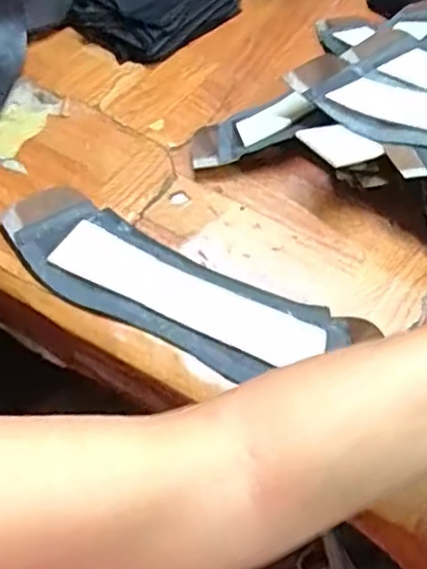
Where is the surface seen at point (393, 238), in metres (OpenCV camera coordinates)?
(0.139, -0.035, 0.503)

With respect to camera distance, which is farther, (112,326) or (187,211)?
(187,211)

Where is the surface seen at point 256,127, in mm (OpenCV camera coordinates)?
(36, -131, 551)

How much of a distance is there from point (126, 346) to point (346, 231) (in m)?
0.183

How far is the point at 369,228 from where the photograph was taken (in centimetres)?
50.8

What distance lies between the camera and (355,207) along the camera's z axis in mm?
517

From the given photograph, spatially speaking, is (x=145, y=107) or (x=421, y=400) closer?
(x=421, y=400)

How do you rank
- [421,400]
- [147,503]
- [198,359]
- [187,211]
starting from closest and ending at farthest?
[147,503] → [421,400] → [198,359] → [187,211]

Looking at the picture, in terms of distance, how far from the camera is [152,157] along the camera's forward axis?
55.6 centimetres

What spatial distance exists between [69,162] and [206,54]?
0.173 metres

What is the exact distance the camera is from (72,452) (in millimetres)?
274

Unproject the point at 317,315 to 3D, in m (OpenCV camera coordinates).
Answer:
(0.073, 0.021, 0.467)

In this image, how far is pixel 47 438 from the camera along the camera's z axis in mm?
273

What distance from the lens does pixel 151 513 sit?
0.889 ft

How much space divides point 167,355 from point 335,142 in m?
0.196

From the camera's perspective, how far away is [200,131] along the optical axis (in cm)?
56.2

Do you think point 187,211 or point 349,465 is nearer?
point 349,465

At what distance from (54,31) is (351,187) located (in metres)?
0.329

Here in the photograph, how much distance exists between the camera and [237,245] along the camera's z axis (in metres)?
0.502

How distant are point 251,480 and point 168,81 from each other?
1.320 ft

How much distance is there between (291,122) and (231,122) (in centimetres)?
5.4

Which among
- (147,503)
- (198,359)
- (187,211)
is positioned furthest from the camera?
(187,211)

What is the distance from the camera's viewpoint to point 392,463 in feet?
1.067
